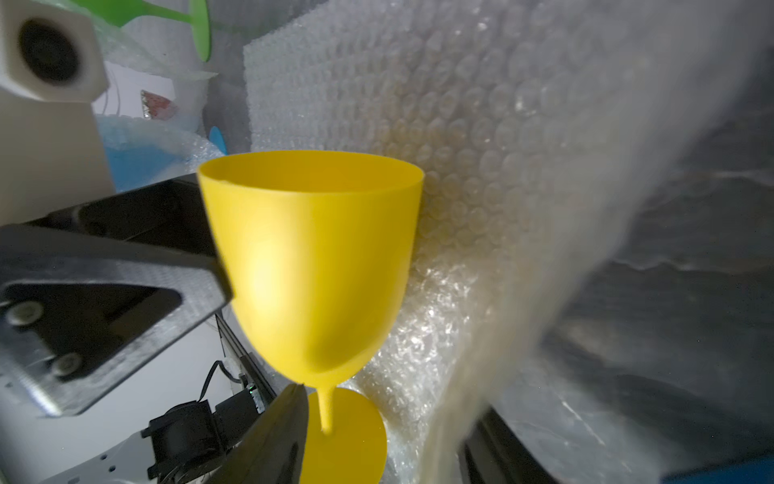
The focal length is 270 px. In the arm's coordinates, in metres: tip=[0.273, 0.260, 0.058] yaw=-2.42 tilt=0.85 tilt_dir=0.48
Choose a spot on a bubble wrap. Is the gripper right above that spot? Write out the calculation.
Bubble wrap: pixel (544, 105)
Going straight down, the gripper lands at: (460, 335)
Offset right in the picture ≈ 0.024 m
Offset up in the picture ≈ 0.089 m
Picture right, in the arm's axes = (cos(yaw), sin(yaw)) = (cos(-2.42), sin(-2.42)) = (-0.751, -0.661)
Picture up, in the arm's axes = (-sin(yaw), cos(yaw)) = (0.661, -0.751)
Move = offset right * picture right + offset up * picture up = 0.024 * (-0.751, -0.661) + 0.089 * (0.661, -0.751) = (0.041, -0.083) m
Target = tip + move = (0.273, 0.260) + (0.041, -0.083) = (0.314, 0.177) m
Distance to move = sqrt(0.041^2 + (-0.083)^2) = 0.093 m
Lined up (within 0.02 m)? 0.093 >= 0.02, so no
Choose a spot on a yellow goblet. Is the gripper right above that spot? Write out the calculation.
Yellow goblet: pixel (296, 301)
Going straight down, the gripper lands at: (460, 335)
Offset right in the picture ≈ -0.022 m
Offset up in the picture ≈ 0.033 m
Picture right, in the arm's axes = (cos(yaw), sin(yaw)) = (cos(-2.42), sin(-2.42)) = (-0.751, -0.661)
Picture up, in the arm's axes = (-sin(yaw), cos(yaw)) = (0.661, -0.751)
Move = offset right * picture right + offset up * picture up = -0.022 * (-0.751, -0.661) + 0.033 * (0.661, -0.751) = (0.038, -0.010) m
Target = tip + move = (0.273, 0.260) + (0.038, -0.010) = (0.311, 0.250) m
Distance to move = sqrt(0.038^2 + (-0.010)^2) = 0.039 m
Lined up (within 0.02 m)? 0.039 >= 0.02, so no
